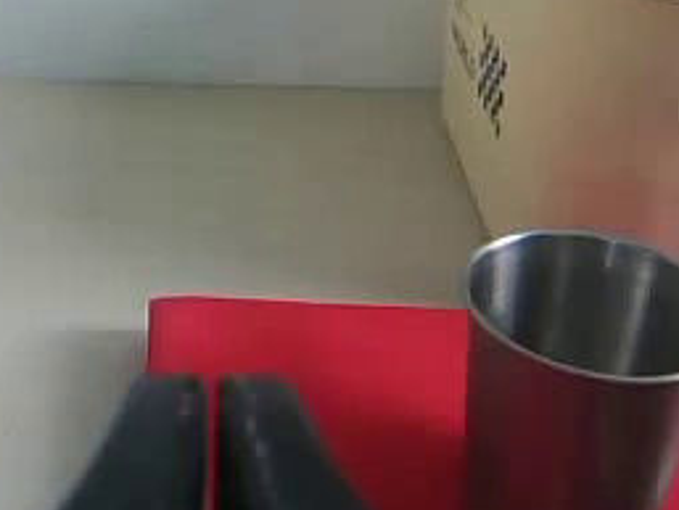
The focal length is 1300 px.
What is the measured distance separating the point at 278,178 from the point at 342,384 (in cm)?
17.6

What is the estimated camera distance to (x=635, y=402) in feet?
1.189

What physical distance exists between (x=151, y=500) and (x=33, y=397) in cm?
38.4

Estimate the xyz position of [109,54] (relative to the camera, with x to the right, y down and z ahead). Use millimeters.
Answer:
(-124, -108, 691)

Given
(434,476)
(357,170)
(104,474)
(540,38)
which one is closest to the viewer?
(104,474)

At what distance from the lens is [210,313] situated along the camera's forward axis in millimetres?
493

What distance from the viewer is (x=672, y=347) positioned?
0.426 metres

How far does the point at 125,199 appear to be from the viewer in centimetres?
59.2

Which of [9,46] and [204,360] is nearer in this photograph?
[204,360]

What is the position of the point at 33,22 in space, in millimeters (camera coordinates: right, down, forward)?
(-163, -123, 674)

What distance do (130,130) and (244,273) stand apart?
14.4cm

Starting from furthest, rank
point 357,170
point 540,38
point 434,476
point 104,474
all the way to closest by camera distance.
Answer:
1. point 357,170
2. point 540,38
3. point 434,476
4. point 104,474

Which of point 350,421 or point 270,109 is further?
point 270,109

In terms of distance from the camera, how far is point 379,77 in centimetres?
71.4

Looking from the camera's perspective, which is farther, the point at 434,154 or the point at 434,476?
the point at 434,154

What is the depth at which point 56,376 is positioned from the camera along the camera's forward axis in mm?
474

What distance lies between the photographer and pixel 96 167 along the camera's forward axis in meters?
0.616

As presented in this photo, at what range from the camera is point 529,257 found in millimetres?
427

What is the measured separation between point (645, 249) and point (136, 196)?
25.4 cm

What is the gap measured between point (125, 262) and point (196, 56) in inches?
7.38

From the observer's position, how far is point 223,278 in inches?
21.35

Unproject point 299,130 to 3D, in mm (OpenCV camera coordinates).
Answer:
(-20, -64, 668)
